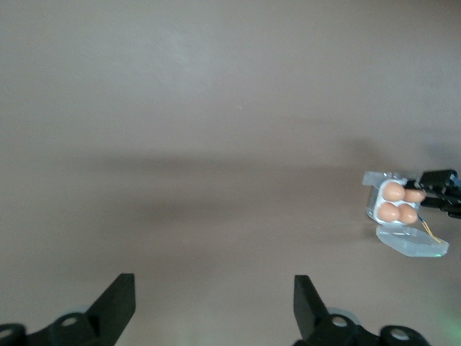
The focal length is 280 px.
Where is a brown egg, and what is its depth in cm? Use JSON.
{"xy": [387, 212], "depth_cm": 57.7}
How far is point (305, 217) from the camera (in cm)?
59.5
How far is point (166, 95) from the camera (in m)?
0.479
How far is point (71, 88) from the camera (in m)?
0.448
